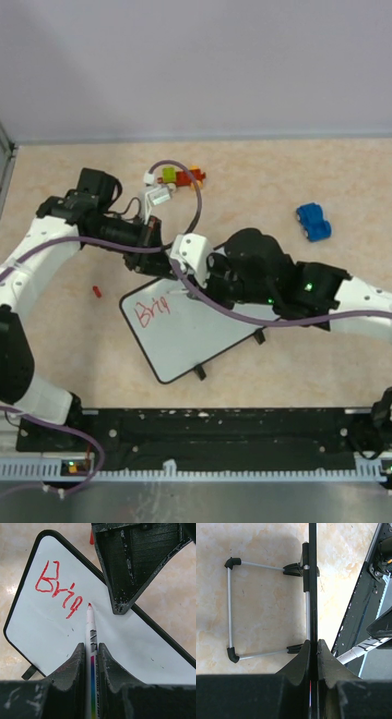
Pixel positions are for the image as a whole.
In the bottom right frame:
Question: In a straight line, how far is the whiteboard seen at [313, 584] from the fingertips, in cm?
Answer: 5.0 centimetres.

